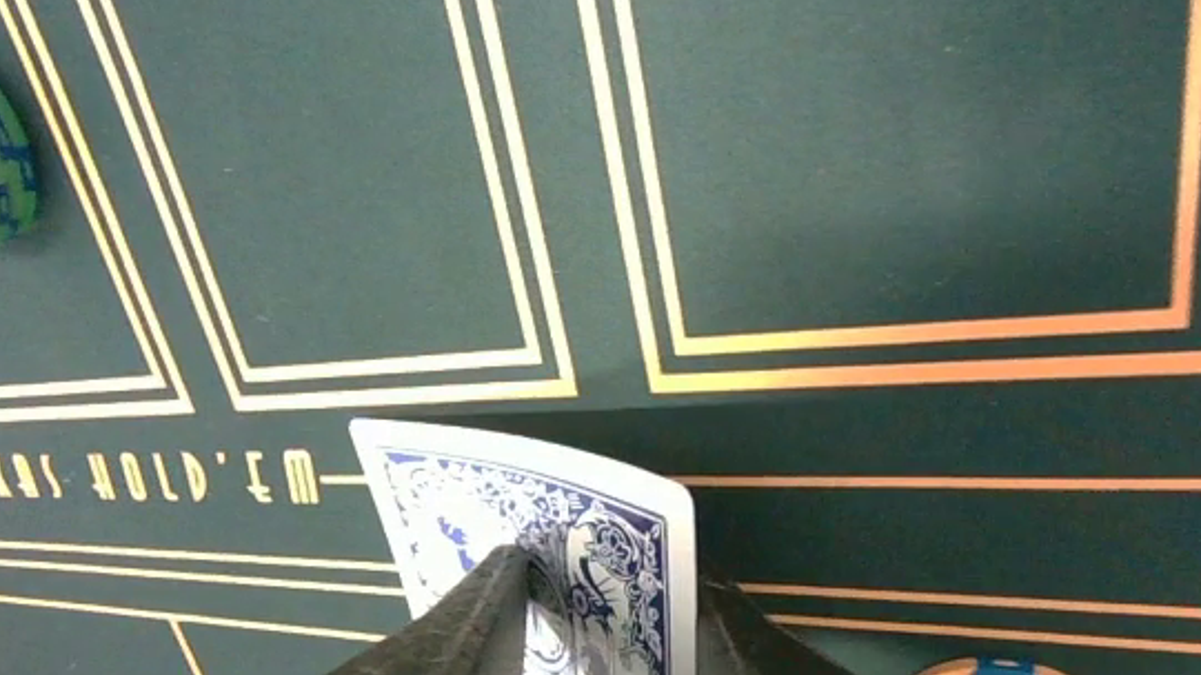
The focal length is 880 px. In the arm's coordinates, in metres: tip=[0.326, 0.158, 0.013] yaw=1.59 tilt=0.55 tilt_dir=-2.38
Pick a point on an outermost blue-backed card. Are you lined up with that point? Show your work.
Outermost blue-backed card: pixel (604, 527)
Where the gripper would land: (599, 568)
Error right in the picture: about 0.007 m
Error up in the picture: about 0.019 m
Picture right, in the arm's axes = (cos(yaw), sin(yaw)) = (cos(1.59), sin(1.59)) = (-0.019, 1.000)
Picture up, in the arm's axes = (-sin(yaw), cos(yaw)) = (-1.000, -0.019)
Move = error right * picture right + error up * picture up = 0.007 * (-0.019, 1.000) + 0.019 * (-1.000, -0.019) = (-0.019, 0.007) m
Target = tip + move = (0.326, 0.158) + (-0.019, 0.007) = (0.307, 0.165) m
Distance to move = sqrt((-0.019)^2 + 0.007^2) = 0.02025 m
Lined up (within 0.02 m)? 0.02025 >= 0.02, so no
